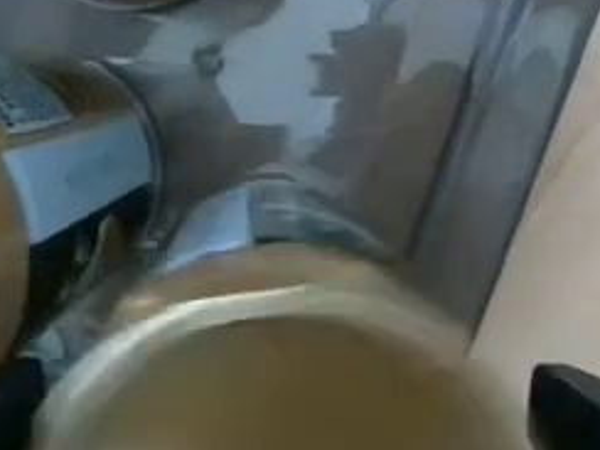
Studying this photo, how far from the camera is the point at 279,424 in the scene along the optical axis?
0.087 metres

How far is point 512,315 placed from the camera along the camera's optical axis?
204 millimetres

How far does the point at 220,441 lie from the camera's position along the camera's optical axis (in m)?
0.087

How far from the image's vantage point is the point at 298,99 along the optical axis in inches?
7.64

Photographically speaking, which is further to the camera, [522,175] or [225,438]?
[522,175]

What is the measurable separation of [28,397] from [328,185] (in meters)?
0.118

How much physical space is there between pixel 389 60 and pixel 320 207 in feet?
0.125

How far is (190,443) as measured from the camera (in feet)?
0.285

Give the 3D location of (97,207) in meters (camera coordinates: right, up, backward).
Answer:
(-0.038, 0.003, -0.145)

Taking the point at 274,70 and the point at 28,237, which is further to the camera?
the point at 274,70

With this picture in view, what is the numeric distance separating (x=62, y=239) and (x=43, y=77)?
0.039 metres

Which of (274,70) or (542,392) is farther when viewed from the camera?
(274,70)

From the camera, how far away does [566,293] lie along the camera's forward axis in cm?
20.2

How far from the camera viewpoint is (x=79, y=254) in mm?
136

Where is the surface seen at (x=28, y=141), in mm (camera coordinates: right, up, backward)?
(-42, 13, -120)

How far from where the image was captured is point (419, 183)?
19.8 cm

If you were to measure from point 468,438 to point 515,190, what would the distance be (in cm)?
11.8

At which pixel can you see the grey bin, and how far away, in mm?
(483, 79), 193 mm
